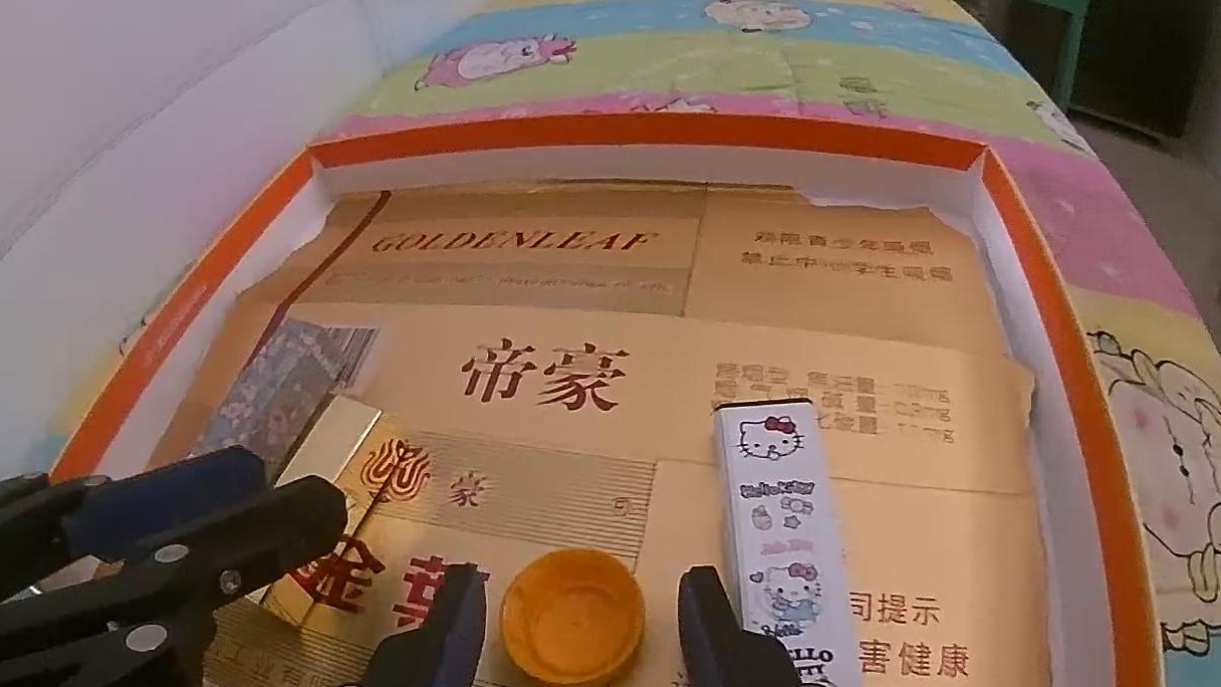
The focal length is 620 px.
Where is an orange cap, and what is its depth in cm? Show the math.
Location: (572, 611)
Opposite edges: (502, 618), (644, 618)
Size in the image = 644 - 502 = 142 px
True size ≈ 3.0 cm
Depth = focal length * true size / size in the image = 620 * 3.0 / 142 = 13.1 cm
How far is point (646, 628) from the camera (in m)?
0.13
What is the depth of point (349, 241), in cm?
24.7
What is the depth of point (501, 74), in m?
0.36
